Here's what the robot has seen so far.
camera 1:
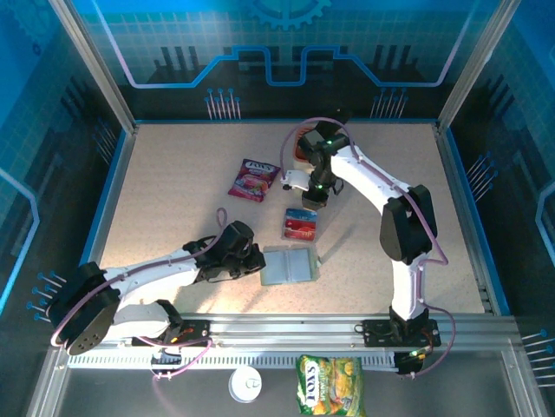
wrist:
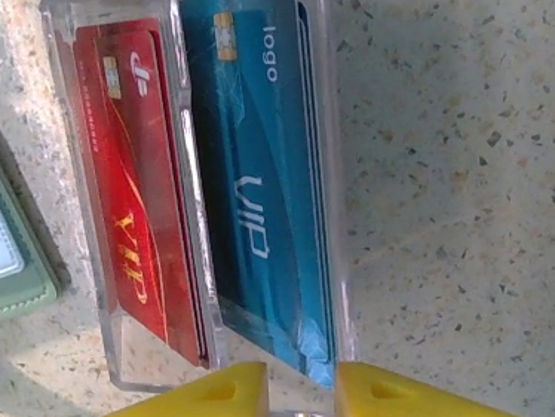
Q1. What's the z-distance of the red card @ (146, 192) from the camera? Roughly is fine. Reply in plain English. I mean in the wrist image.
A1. It's roughly 151mm from the lens.

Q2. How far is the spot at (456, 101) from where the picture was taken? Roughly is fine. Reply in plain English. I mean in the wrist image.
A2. I'd say 172mm.

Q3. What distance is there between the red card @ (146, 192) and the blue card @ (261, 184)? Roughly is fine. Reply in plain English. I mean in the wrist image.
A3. Estimated: 35mm.

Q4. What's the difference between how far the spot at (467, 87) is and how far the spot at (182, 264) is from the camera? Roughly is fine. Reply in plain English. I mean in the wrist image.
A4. Around 25mm, I think.

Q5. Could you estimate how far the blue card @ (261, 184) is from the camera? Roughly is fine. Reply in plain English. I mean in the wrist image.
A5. I'd say 133mm.

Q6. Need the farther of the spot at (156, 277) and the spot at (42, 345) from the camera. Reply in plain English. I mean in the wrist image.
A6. the spot at (42, 345)

